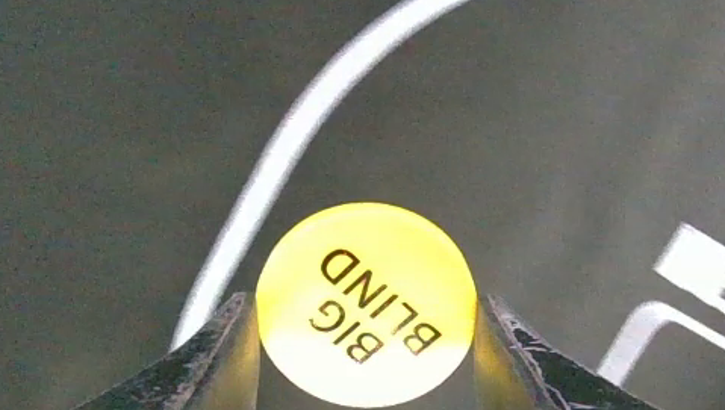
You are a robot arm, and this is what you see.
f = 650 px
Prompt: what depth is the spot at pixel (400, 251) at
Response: 13.9 cm.

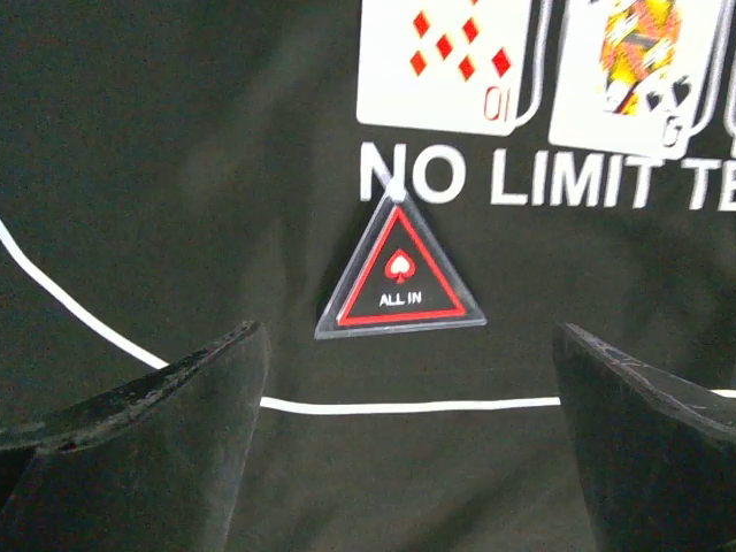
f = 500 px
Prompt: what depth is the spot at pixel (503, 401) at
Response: 22.8 cm.

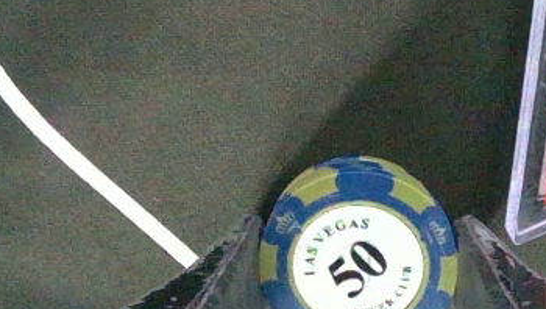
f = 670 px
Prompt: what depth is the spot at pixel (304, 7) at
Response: 14.0 cm.

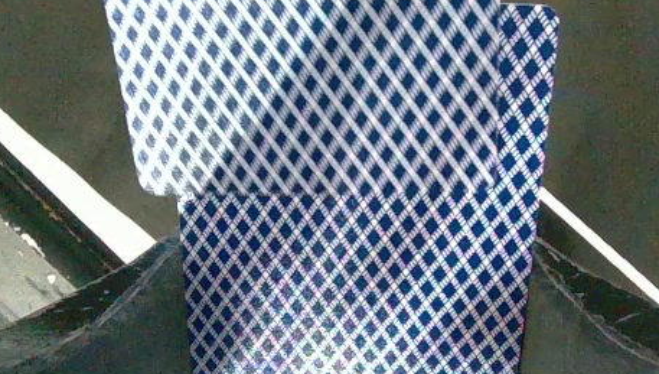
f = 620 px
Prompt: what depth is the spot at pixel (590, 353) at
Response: 7.8 cm.

